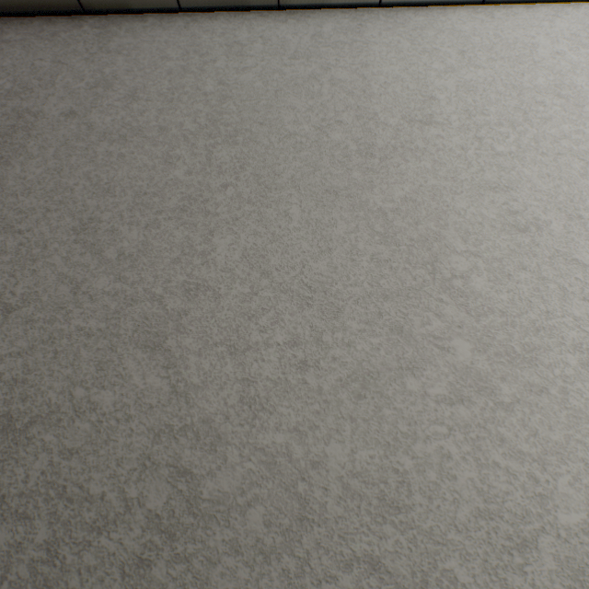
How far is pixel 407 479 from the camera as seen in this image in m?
0.74

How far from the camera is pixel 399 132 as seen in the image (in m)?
1.17

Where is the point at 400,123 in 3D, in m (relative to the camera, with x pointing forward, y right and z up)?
(1.18, 0.43, 0.69)

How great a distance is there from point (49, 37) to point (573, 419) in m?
2.64

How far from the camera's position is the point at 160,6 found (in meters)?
1.49

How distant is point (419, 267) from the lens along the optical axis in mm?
951

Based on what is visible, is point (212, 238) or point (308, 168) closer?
point (212, 238)

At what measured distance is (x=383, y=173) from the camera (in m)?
1.09

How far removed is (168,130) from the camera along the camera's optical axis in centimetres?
121

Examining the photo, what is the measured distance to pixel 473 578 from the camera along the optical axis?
2.19 feet

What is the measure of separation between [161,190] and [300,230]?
1.81ft

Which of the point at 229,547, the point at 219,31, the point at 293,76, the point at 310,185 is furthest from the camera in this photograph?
the point at 219,31

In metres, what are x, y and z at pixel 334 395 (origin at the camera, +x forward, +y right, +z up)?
(0.82, 0.11, -0.28)

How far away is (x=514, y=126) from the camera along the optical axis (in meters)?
1.16

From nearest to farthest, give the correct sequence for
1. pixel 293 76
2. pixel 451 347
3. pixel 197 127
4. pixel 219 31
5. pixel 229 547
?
pixel 229 547 → pixel 451 347 → pixel 197 127 → pixel 293 76 → pixel 219 31

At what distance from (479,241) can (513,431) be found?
574 millimetres

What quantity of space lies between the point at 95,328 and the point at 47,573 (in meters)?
0.60

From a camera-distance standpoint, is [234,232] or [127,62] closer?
[234,232]

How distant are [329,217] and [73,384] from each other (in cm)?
95

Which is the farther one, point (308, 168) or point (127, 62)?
point (127, 62)

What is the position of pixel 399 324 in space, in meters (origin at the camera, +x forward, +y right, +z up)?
(0.89, 0.32, -0.09)

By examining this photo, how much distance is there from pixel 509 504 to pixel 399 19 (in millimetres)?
1983

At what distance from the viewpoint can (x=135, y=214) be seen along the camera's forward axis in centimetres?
106
